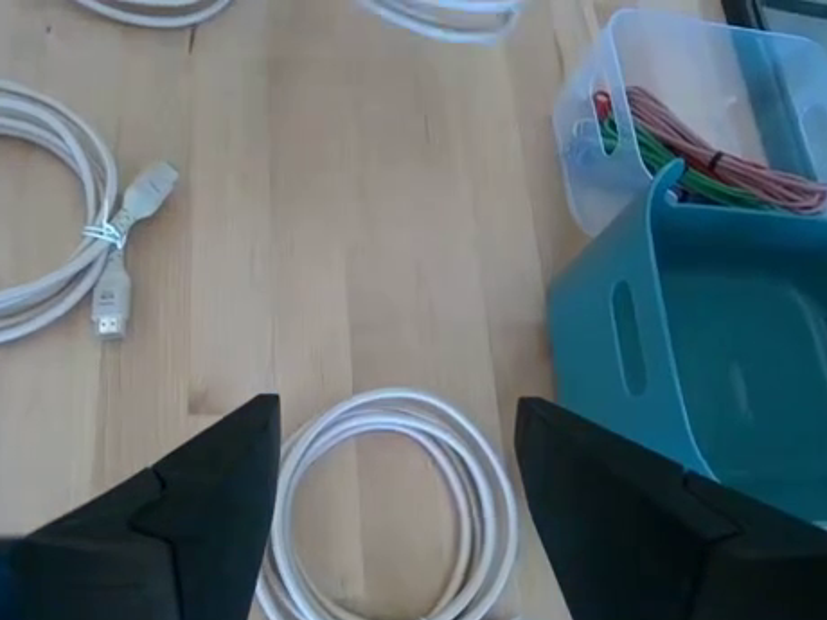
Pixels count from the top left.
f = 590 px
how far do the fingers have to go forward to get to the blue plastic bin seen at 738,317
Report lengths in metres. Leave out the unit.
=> 0.304
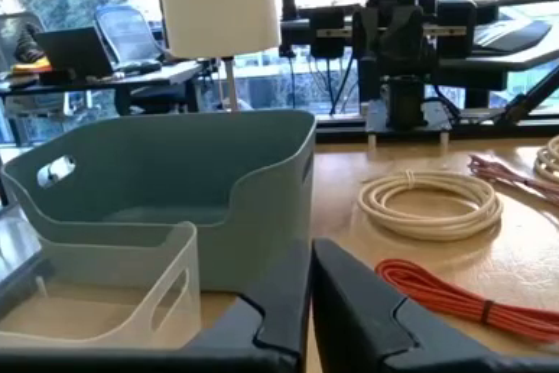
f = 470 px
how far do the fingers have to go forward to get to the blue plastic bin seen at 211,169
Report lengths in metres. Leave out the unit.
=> 0.424
